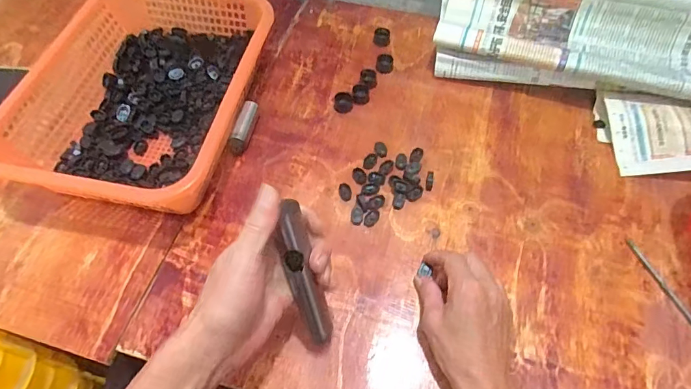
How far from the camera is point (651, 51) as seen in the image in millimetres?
571

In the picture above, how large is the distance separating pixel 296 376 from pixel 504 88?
470 millimetres

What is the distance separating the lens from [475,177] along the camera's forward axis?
52.6 cm

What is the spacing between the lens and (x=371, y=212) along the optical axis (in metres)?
0.502

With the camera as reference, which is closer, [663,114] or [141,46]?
[663,114]

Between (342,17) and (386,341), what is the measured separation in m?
0.507

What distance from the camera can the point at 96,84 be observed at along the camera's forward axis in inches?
22.73

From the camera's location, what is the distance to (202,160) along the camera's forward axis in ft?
1.452

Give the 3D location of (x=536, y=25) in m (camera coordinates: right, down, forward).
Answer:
(0.271, -0.239, 0.604)

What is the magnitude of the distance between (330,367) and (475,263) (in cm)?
17.4

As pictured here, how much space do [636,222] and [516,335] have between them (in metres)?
0.207

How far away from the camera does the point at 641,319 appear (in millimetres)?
432

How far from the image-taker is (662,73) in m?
0.522

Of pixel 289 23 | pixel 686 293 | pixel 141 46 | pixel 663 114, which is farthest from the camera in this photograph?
pixel 289 23

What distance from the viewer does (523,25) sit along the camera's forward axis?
60.8 cm

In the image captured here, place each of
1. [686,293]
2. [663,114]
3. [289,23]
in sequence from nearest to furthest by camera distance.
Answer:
[686,293], [663,114], [289,23]

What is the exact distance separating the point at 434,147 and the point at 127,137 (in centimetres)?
39.8

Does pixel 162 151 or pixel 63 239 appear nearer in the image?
pixel 63 239

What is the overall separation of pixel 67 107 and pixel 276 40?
0.302m

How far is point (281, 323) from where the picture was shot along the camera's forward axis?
1.499 feet

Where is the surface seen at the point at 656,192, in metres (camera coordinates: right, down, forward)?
(0.373, -0.003, 0.511)

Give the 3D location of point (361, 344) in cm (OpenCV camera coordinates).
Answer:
(1.6, 15.0, 42.7)

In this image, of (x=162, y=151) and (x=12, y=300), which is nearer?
(x=12, y=300)
